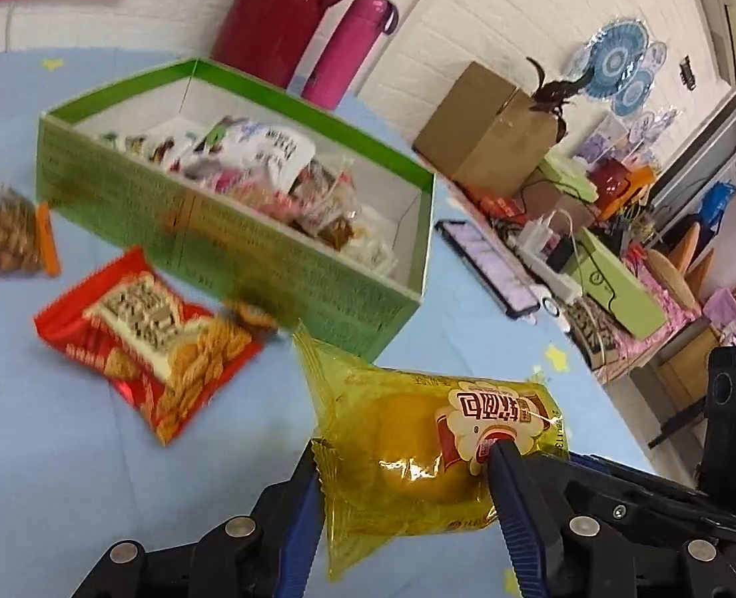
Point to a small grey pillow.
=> Can't see any small grey pillow
Where in the image do you see a green box, and how far from the camera (in inches)?
=> 251,248, 9.2 inches
